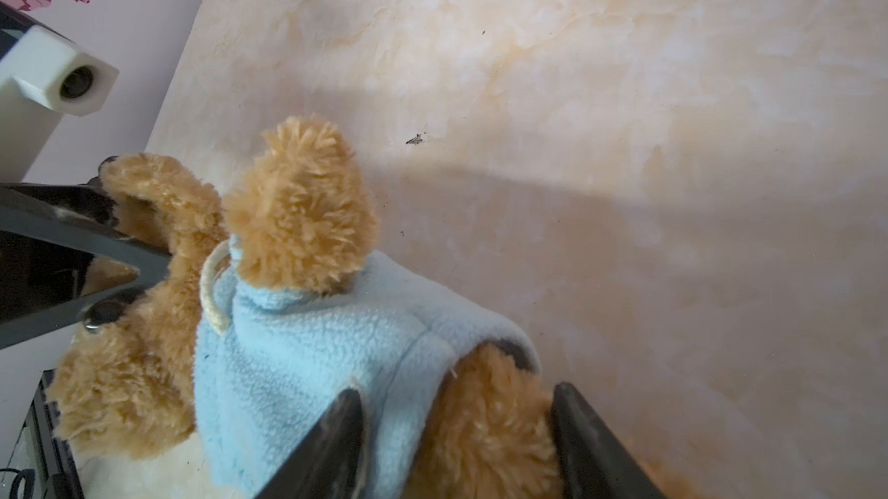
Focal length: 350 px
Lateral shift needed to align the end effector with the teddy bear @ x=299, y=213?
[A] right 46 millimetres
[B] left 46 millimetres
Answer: B
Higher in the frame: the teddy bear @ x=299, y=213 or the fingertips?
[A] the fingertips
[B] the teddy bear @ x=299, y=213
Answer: B
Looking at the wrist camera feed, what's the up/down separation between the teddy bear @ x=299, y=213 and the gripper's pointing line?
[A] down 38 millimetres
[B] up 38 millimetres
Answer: B
